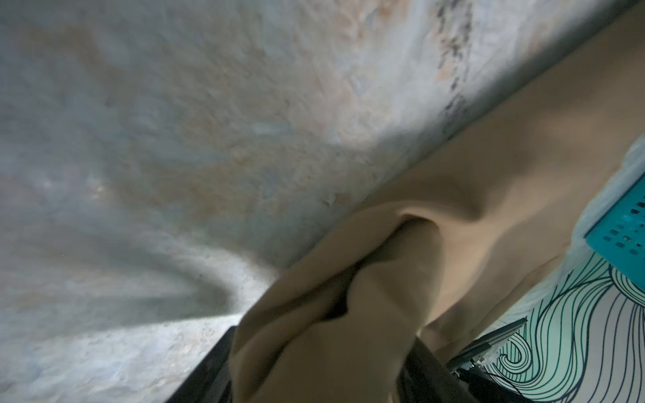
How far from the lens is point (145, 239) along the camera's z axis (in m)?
0.069

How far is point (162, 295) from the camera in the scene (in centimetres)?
8.2

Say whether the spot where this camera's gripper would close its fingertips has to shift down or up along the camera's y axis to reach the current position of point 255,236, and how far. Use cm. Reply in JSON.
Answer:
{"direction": "up", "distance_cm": 3.9}

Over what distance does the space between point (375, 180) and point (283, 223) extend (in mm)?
43

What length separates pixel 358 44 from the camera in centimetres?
6.7

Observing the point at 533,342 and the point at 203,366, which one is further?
the point at 533,342

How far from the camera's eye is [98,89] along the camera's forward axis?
0.049 metres

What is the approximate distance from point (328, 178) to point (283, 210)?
0.021 metres

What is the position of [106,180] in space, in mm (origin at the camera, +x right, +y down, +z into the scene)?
(-54, -6, 57)

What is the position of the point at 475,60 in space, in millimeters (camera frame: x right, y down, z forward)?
(61, -53, 88)

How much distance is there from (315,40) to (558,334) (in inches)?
32.38

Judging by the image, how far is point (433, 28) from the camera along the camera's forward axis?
2.94 inches

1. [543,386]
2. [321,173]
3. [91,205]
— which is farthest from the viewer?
[543,386]

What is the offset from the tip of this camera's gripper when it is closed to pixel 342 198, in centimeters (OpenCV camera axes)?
(1.0, -5.2, 0.0)

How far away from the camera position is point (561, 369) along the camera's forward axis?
533 mm

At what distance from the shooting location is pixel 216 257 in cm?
8.3

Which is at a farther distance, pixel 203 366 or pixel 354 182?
pixel 354 182

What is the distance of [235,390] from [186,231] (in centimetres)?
4.6

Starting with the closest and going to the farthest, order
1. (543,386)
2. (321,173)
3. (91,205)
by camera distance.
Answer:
1. (91,205)
2. (321,173)
3. (543,386)

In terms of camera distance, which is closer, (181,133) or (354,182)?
(181,133)

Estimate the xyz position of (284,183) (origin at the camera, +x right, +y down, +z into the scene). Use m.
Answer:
(-0.012, -0.007, 0.080)

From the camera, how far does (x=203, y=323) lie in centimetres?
9.7

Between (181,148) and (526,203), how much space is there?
0.148 meters

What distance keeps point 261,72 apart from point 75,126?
0.043 metres

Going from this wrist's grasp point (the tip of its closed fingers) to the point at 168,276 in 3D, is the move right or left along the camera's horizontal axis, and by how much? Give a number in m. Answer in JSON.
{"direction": "left", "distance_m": 0.052}

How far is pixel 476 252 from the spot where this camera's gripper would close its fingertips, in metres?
0.091

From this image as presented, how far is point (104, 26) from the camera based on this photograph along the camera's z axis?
0.045 metres
